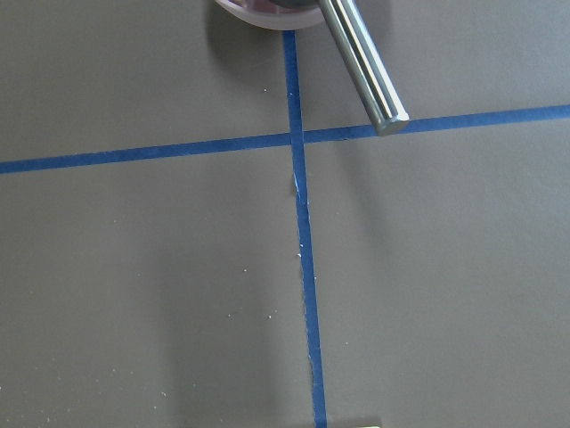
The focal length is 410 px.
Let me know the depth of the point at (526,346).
323 millimeters

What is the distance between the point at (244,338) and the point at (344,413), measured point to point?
101 millimeters

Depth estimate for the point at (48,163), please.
349 millimeters

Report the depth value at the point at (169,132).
342 millimeters

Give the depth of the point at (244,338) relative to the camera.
339 millimeters

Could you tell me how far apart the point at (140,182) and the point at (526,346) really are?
338 millimeters

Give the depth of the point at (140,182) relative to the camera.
344 millimeters

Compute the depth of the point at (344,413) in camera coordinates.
333 millimeters

